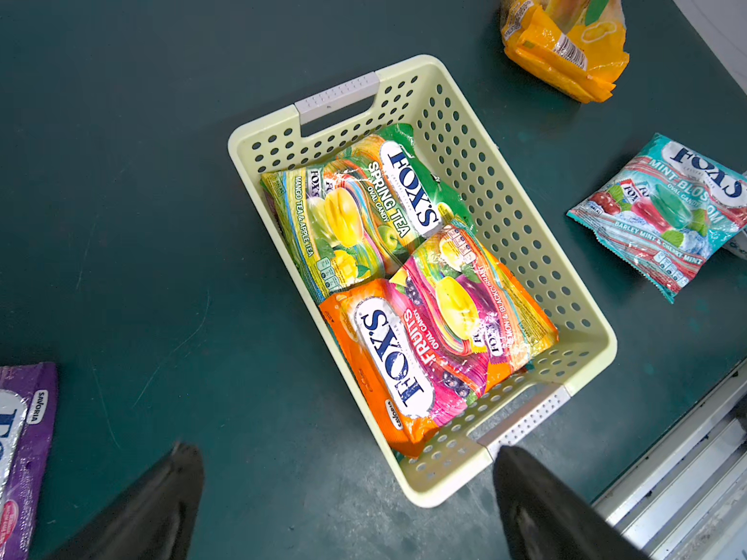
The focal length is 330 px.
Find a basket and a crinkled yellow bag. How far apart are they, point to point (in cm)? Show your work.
Basket: pixel (419, 97), depth ≈ 32.6 cm
Crinkled yellow bag: pixel (561, 37), depth ≈ 36.1 cm
Offset in the image plane ≈ 18.5 cm
Depth offset = 36.1 - 32.6 = 3.5 cm
Total distance = √(offset in the image plane² + depth offset²) = √(18.5² + 3.5²) = 18.8 cm
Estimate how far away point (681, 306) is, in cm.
37.9
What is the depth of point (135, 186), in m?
0.31
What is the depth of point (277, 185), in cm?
28.7
